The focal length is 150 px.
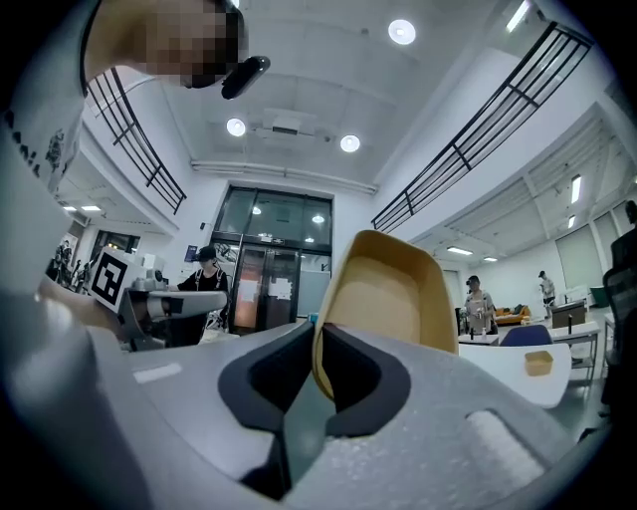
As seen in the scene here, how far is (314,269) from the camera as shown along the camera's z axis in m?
4.155

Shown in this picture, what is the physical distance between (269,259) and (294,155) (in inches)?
126.81

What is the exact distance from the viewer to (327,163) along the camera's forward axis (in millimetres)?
4455

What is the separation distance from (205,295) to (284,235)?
13.931 feet

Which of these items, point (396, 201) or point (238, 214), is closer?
point (396, 201)

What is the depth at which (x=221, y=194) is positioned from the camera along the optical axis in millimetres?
3957

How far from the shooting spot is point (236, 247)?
391.5cm

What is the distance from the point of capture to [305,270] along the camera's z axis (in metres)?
4.089

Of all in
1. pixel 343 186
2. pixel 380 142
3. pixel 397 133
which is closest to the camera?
pixel 397 133

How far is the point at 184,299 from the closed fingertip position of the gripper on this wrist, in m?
0.155

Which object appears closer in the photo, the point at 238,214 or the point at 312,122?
the point at 312,122

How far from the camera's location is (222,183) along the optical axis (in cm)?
406.6

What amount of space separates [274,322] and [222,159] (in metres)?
5.250

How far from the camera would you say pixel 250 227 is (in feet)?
13.734

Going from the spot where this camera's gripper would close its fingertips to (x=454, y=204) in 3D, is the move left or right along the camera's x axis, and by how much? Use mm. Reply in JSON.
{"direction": "right", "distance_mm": 2116}

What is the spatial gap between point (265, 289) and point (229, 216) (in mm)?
2510

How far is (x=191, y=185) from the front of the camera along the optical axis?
3.825 metres

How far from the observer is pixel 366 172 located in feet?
14.889

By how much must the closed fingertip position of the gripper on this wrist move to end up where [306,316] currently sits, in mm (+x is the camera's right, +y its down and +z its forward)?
(-309, 1675, 3583)

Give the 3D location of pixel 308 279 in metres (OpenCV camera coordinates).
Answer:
(-0.277, 0.812, 4.022)

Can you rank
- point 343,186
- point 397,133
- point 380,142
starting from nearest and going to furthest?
point 397,133 → point 380,142 → point 343,186

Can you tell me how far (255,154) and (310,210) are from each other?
253.3 cm

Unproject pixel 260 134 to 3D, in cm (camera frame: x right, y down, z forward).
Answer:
(-157.5, -311.4, 335.4)

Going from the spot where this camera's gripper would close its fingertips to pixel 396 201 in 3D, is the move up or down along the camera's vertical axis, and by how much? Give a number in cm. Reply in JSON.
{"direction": "up", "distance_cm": 128.8}

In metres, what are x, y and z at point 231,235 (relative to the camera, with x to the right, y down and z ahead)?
(-2.456, -0.394, 3.898)

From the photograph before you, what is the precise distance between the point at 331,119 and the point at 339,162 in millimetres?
1437
